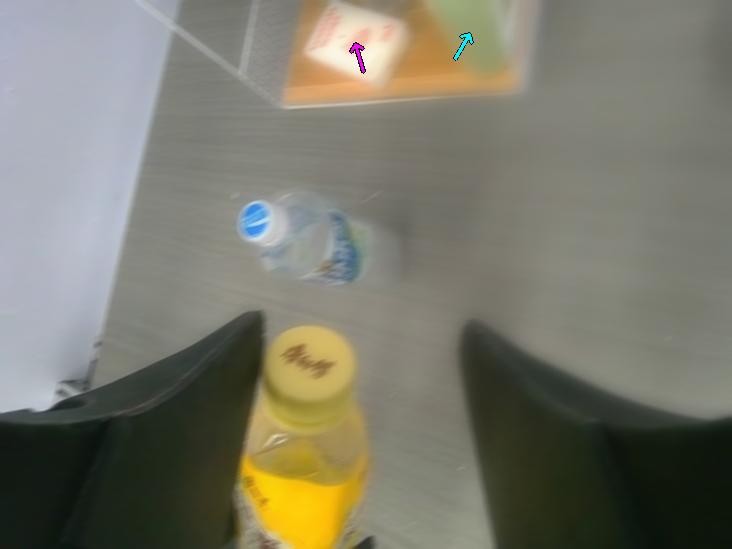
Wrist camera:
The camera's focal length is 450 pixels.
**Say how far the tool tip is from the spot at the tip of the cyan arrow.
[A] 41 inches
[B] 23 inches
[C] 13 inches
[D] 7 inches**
C

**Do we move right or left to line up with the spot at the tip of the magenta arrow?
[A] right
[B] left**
B

